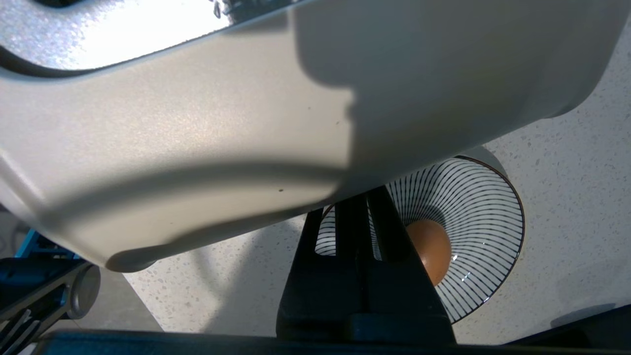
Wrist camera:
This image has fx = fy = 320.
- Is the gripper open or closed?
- Hard to tell from this view
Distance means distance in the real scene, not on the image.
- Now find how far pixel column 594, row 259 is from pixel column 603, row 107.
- approx. 16.7 centimetres
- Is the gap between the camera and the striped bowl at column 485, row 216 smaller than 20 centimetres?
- no
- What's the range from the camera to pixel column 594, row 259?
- approx. 32.1 centimetres
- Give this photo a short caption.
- Robot gripper above a sunlit counter
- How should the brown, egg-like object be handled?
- Gently, with a light grip
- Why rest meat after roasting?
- So it keeps more of its juices
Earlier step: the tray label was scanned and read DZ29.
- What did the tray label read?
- The tray label read DZ29.
